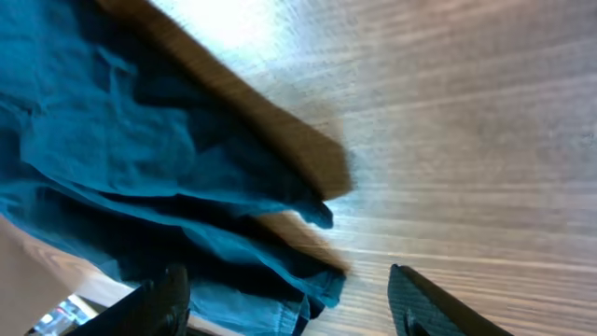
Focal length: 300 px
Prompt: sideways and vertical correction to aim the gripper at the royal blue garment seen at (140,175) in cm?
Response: Move 8.1 centimeters to the left and 0.2 centimeters up to align with the royal blue garment.

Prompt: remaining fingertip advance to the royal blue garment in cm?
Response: 6.8 centimeters more.

